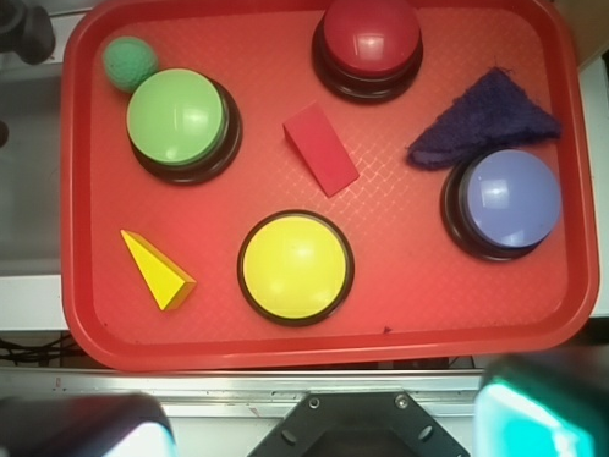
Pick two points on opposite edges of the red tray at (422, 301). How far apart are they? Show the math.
Physical span ≈ 39.7 cm
Opposite edges: (64, 186), (585, 155)
Apparent span = √((585 - 64)² + (186 - 155)²) = 522 px
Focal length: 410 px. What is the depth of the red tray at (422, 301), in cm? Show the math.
Depth = focal length · physical span / apparent span = 410 · 39.7 / 522 = 31.2 cm
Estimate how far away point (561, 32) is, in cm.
30.2
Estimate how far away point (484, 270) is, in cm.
30.6
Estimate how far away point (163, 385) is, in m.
0.293
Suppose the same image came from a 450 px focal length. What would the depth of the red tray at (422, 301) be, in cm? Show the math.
Depth = focal length · physical span / apparent span = 450 · 39.7 / 522 = 34.2 cm
